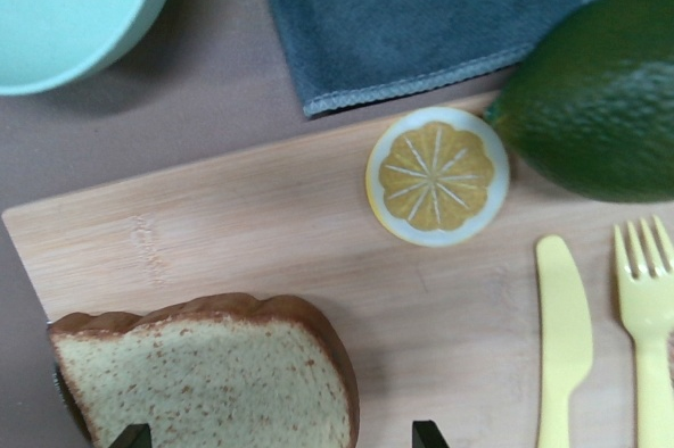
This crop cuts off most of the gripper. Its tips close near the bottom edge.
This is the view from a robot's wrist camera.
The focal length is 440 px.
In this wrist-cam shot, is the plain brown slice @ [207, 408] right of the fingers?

no

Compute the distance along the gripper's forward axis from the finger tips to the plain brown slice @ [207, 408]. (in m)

Estimated 0.057 m.

